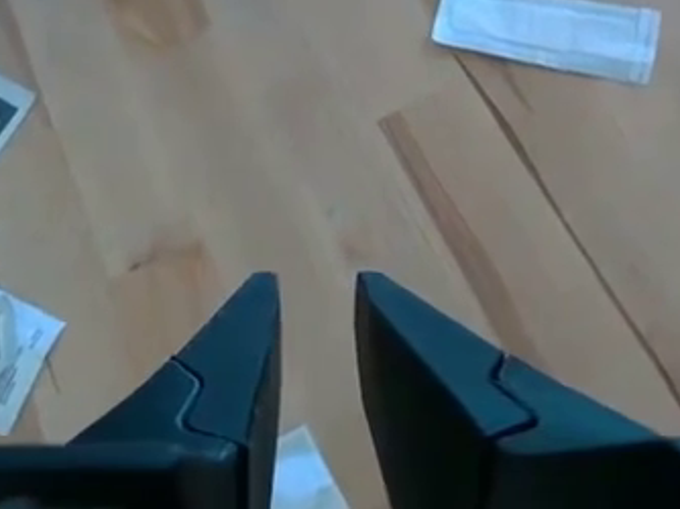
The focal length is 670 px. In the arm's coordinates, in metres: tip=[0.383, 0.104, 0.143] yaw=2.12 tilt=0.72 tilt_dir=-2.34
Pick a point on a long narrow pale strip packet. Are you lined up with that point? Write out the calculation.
Long narrow pale strip packet: at (571, 35)
Going straight down, the gripper lands at: (385, 373)
Offset right in the image ~ 0.086 m
Offset up in the image ~ 0.139 m
Image right, in the arm's axes = (cos(yaw), sin(yaw)) = (cos(2.12), sin(2.12)) = (-0.522, 0.853)
Image up, in the arm's axes = (-sin(yaw), cos(yaw)) = (-0.853, -0.522)
Move = offset right * image right + offset up * image up = 0.086 * (-0.522, 0.853) + 0.139 * (-0.853, -0.522) = (-0.163, 0.001) m
Target = tip + move = (0.383, 0.104) + (-0.163, 0.001) = (0.220, 0.105) m
Length of the move = sqrt((-0.163)**2 + 0.001**2) = 0.163 m
Lined up (within 0.02 m)? 0.163 >= 0.02, so no
